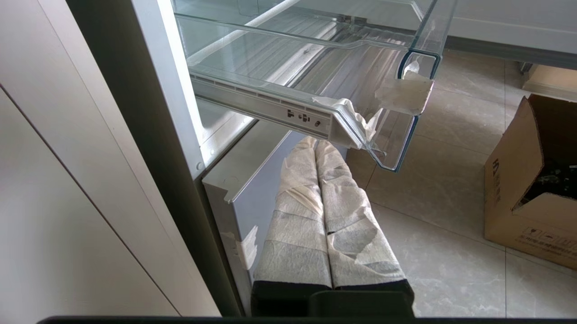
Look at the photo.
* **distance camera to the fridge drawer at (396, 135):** 330 millimeters.
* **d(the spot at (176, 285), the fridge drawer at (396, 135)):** 379 millimeters.
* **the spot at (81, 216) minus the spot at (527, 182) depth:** -716 millimeters.
